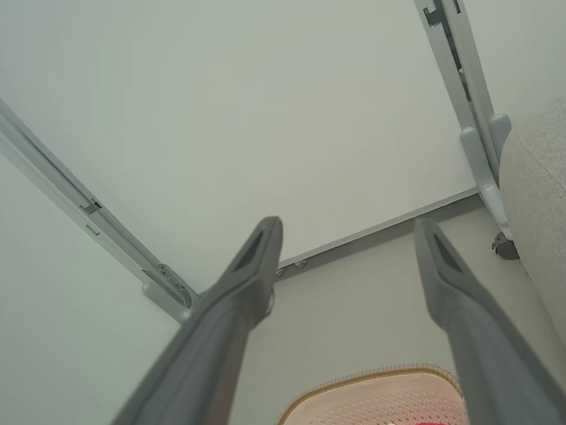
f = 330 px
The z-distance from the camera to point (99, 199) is 41.6 in.
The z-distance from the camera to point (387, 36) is 26.0 in.
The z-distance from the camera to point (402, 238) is 36.3 in.
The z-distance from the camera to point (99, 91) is 34.2 in.
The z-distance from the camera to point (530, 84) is 24.7 in.
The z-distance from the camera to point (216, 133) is 33.9 in.
